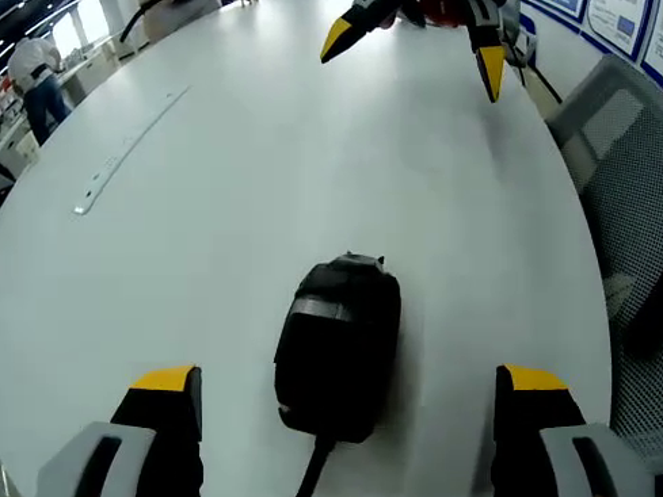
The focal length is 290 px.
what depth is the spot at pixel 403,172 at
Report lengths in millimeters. 260 mm
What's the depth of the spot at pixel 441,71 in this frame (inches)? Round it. 15 in
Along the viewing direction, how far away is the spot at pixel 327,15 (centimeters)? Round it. 62 cm
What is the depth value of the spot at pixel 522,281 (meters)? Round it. 0.19 m
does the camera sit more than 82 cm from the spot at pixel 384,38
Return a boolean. False
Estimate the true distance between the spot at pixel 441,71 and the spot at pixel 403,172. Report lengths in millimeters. 270 mm
